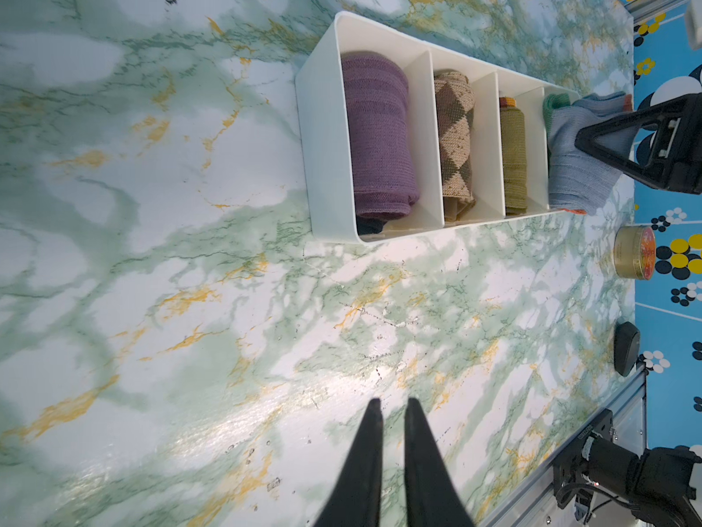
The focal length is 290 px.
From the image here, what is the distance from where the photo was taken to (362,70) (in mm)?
179

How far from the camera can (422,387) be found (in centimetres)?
28.5

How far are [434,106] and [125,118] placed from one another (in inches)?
7.08

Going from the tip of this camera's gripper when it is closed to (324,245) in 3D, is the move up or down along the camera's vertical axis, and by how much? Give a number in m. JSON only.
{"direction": "up", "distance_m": 0.059}

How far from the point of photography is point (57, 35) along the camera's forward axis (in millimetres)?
159

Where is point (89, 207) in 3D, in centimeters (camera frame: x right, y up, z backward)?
(-13.3, 2.8, -17.0)

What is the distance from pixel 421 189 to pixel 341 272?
8.7cm

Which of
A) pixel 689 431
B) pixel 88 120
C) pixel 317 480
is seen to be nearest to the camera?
pixel 88 120

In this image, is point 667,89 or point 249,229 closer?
point 249,229

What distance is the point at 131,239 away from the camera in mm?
179

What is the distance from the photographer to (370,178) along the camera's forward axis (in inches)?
7.18

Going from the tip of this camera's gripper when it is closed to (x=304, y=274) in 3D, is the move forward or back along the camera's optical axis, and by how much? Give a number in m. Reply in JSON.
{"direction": "forward", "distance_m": 0.128}

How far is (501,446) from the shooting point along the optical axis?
351mm

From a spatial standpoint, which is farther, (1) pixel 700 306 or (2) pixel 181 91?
(1) pixel 700 306

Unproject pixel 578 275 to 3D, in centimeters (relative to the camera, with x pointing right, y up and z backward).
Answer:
(36.6, -1.8, -43.0)

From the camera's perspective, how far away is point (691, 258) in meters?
0.508

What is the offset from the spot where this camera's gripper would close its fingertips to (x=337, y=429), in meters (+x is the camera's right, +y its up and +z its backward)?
(-0.021, -0.078, -0.150)

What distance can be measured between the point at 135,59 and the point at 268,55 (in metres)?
0.074

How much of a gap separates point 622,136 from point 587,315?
338mm

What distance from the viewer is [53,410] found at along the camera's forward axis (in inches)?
6.78

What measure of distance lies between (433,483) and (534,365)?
40.2 centimetres

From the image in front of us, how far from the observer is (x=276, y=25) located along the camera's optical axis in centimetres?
20.3

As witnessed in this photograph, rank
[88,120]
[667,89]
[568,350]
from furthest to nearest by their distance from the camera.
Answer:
1. [667,89]
2. [568,350]
3. [88,120]

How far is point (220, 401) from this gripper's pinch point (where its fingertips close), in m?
0.148

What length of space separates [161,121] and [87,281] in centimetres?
8.9

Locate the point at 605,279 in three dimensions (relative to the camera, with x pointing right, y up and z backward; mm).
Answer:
(466, -29, -482)

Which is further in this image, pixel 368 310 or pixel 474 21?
pixel 474 21
